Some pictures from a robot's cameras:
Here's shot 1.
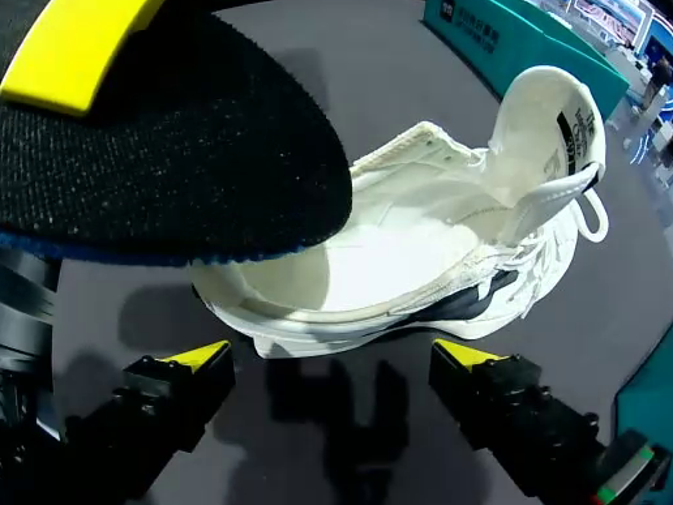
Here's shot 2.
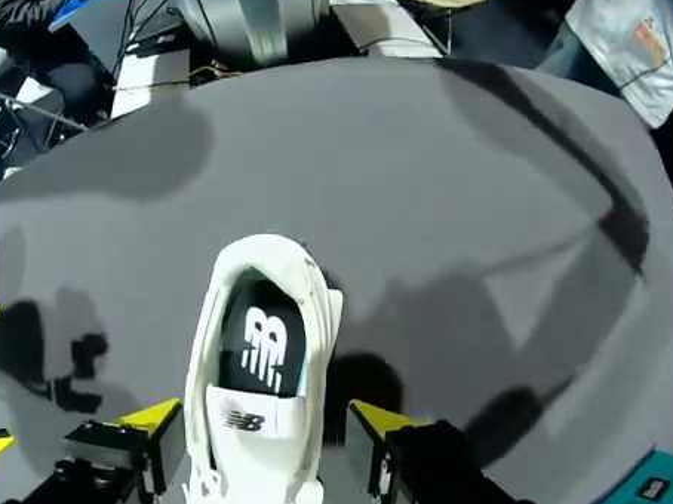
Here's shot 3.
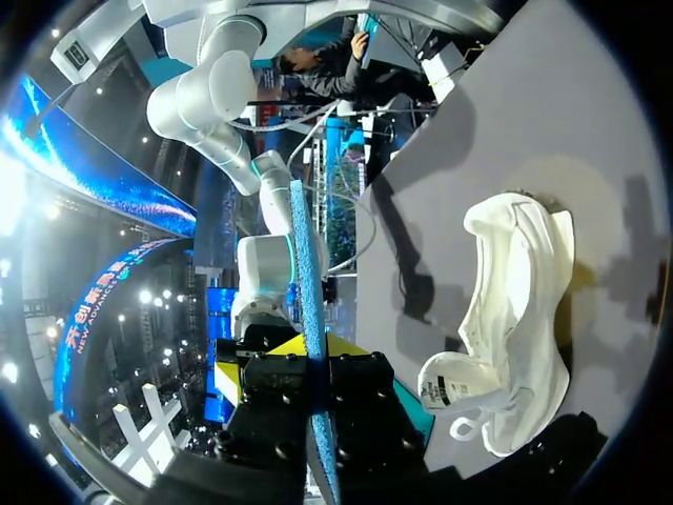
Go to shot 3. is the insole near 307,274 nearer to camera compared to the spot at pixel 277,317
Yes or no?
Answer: Yes
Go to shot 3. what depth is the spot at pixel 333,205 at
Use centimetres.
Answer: Estimated at 233.1 cm.
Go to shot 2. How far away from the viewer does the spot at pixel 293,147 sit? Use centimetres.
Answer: About 29.8 cm from the camera.
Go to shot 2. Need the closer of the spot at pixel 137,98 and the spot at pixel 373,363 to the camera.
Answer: the spot at pixel 373,363
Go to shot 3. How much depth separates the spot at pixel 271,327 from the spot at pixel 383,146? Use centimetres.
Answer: Estimated 213.9 cm.
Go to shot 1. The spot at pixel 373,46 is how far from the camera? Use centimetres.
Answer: The camera is 37.4 cm from the spot at pixel 373,46.
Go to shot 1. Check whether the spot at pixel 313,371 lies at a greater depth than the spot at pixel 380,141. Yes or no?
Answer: No
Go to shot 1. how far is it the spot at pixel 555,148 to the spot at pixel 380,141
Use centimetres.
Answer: Roughly 20.4 cm in a straight line.
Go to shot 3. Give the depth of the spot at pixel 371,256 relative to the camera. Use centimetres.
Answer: That's 77.9 cm.
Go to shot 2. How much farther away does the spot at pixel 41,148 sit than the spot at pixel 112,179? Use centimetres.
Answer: It's 84.8 cm deeper.
